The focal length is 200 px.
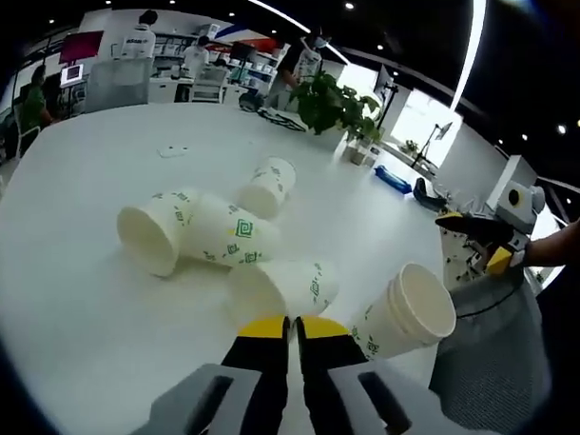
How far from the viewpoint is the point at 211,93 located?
228.2 cm

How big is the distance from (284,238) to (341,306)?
0.386ft

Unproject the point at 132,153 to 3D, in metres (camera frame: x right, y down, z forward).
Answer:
(-0.325, -0.133, 0.305)

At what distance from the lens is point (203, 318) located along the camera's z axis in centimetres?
15.2

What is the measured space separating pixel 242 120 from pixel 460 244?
407.7 centimetres

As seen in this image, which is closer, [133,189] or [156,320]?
[156,320]

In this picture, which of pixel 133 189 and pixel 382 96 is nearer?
pixel 133 189

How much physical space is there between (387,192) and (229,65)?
4.987 meters

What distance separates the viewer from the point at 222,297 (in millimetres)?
177

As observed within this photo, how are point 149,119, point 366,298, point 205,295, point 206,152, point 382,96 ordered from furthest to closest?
point 382,96 → point 149,119 → point 206,152 → point 366,298 → point 205,295

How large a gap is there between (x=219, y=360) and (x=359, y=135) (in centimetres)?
81.0

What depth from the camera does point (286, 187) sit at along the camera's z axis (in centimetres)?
29.1

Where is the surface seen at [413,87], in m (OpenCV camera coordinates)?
(3.395, -3.633, 3.905)

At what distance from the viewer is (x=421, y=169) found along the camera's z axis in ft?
8.786

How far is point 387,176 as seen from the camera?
718 millimetres

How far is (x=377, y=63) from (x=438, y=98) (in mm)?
1927

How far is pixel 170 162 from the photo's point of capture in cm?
32.6

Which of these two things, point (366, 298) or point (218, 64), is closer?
point (366, 298)

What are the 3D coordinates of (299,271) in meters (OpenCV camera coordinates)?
(0.006, 0.038, 0.138)

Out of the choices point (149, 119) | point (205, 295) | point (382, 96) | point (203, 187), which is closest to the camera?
point (205, 295)

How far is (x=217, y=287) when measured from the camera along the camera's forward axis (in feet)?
0.596

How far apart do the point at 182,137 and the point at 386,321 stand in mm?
540

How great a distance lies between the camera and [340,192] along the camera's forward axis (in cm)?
46.5
